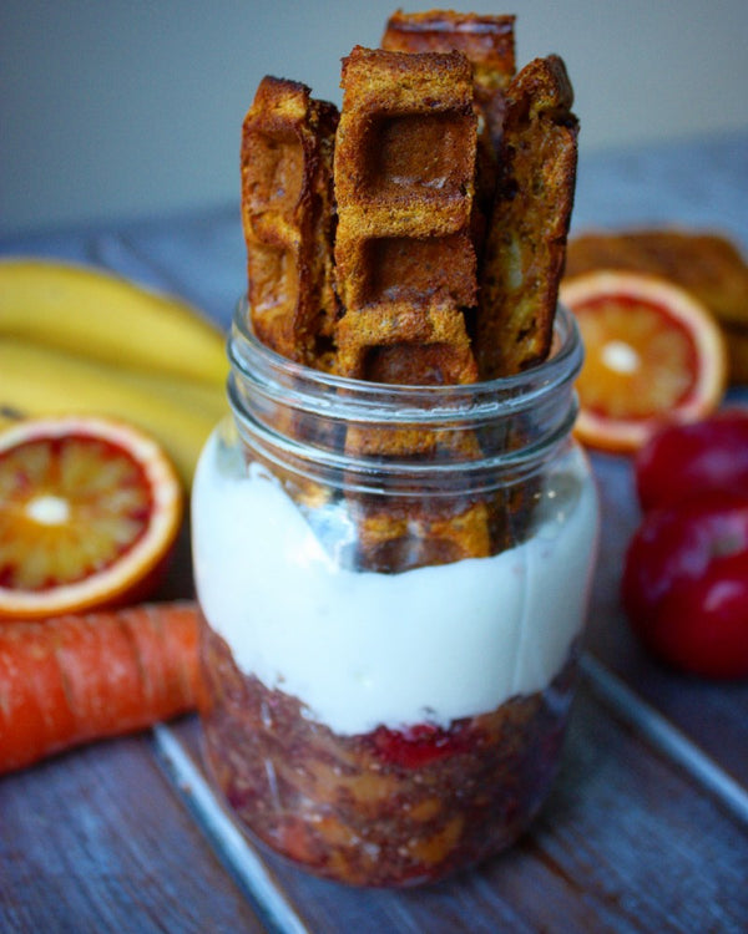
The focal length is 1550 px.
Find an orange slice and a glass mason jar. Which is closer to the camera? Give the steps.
Orange slice: at (642, 358), depth ≈ 57.3 cm
Glass mason jar: at (392, 609), depth ≈ 33.8 cm
Depths: 33.8 < 57.3
Answer: glass mason jar
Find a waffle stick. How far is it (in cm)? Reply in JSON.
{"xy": [407, 283], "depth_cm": 32.4}
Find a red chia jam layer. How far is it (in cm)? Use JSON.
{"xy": [378, 778], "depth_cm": 35.4}
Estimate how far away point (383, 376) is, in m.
0.334
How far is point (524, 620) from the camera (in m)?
0.349
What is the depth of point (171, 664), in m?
0.427
